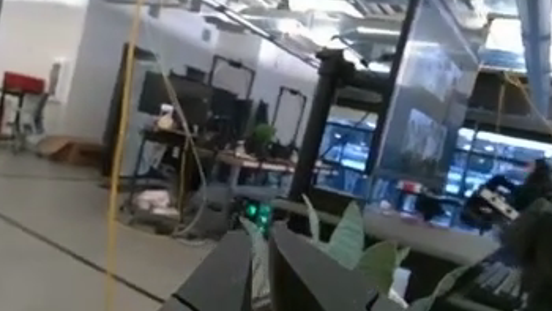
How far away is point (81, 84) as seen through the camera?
18.457 feet

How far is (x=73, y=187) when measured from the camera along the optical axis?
5.124m

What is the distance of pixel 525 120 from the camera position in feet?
15.804

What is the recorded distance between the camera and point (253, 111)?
18.209 ft

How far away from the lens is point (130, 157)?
5260 millimetres

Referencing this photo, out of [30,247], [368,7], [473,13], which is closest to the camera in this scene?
[30,247]

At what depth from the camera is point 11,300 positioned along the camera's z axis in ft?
8.098

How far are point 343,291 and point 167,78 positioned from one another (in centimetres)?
531.7

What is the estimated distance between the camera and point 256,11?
5.558 metres

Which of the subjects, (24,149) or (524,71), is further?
(24,149)

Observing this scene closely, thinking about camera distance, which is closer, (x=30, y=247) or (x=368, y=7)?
(x=30, y=247)

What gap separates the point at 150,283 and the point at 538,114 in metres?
3.641

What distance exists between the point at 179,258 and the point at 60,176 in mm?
2217

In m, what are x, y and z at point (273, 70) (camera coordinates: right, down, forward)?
(-0.045, -0.928, 5.627)

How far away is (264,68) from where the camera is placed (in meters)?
5.633

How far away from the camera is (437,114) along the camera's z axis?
1.419 meters

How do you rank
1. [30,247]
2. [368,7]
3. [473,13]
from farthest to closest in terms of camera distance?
[368,7], [473,13], [30,247]

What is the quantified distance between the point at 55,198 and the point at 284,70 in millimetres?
2739

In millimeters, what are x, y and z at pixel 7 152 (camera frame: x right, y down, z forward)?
(-3078, -37, 5482)

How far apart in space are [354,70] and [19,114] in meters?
5.184

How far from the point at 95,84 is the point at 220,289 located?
6.025 metres

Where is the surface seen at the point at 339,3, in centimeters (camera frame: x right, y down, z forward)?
(60.7, -148.8, 515.1)

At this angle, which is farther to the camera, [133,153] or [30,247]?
[133,153]
